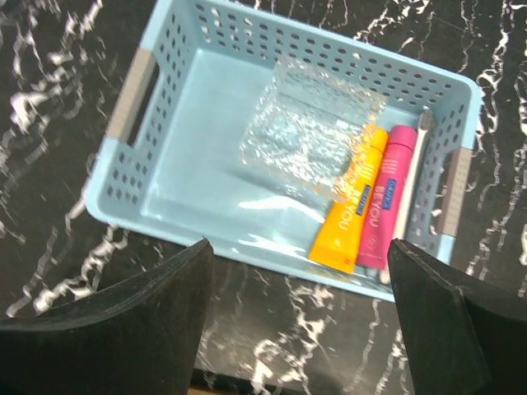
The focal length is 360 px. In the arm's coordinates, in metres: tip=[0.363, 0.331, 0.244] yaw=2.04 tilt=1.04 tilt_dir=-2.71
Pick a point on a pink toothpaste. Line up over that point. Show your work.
Pink toothpaste: pixel (380, 221)
Going straight down, the gripper lands at: (287, 254)
Offset right in the image: about 0.090 m
Offset up in the image: about 0.031 m
Image right, in the arm's axes = (cos(yaw), sin(yaw)) = (cos(2.04), sin(2.04)) = (-0.452, 0.892)
Image up, in the arm's axes = (-sin(yaw), cos(yaw)) = (-0.892, -0.452)
Move = offset right * image right + offset up * image up = 0.090 * (-0.452, 0.892) + 0.031 * (-0.892, -0.452) = (-0.068, 0.066) m
Target = tip + move = (0.363, 0.331) + (-0.068, 0.066) = (0.295, 0.397) m
Distance to move = sqrt((-0.068)^2 + 0.066^2) = 0.095 m
Lined up to begin with (within 0.02 m)? 0.095 >= 0.02, so no
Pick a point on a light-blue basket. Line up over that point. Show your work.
Light-blue basket: pixel (174, 188)
Going straight down, the gripper lands at: (287, 254)
Offset right in the image: about -0.115 m
Offset up in the image: about 0.067 m
Image right, in the arm's axes = (cos(yaw), sin(yaw)) = (cos(2.04), sin(2.04)) = (-0.452, 0.892)
Image up, in the arm's axes = (-sin(yaw), cos(yaw)) = (-0.892, -0.452)
Move = offset right * image right + offset up * image up = -0.115 * (-0.452, 0.892) + 0.067 * (-0.892, -0.452) = (-0.008, -0.133) m
Target = tip + move = (0.363, 0.331) + (-0.008, -0.133) = (0.355, 0.198) m
Distance to move = sqrt((-0.008)^2 + (-0.133)^2) = 0.133 m
Lined up to begin with (within 0.02 m)? 0.133 >= 0.02, so no
